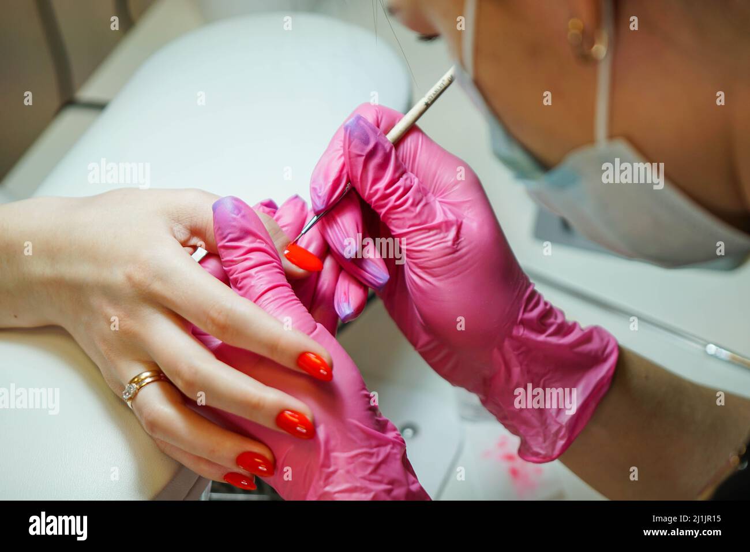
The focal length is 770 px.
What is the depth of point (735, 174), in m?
0.292
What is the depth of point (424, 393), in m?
0.462
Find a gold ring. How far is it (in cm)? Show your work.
Location: (141, 384)
Opposite edges: (122, 397), (161, 371)
Span in the image = √((161 − 122)² + (397 − 371)²) = 47 px
Real span ≈ 2.0 cm
Distance = focal length × real span / span in the image = 770 × 2.0 / 47 = 32.8 cm
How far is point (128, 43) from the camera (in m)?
0.514
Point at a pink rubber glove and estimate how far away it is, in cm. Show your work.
Location: (457, 281)
Opposite edges: (337, 130), (577, 434)
Span in the image = √((577 − 337)² + (434 − 130)²) = 387 px
Real span ≈ 18.2 cm
Distance = focal length × real span / span in the image = 770 × 18.2 / 387 = 36.2 cm
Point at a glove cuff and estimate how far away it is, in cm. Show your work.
Location: (549, 377)
Opposite edges: (531, 460), (562, 313)
Span in the image = √((562 − 531)² + (460 − 313)²) = 150 px
Real span ≈ 7.3 cm
Distance = focal length × real span / span in the image = 770 × 7.3 / 150 = 37.5 cm
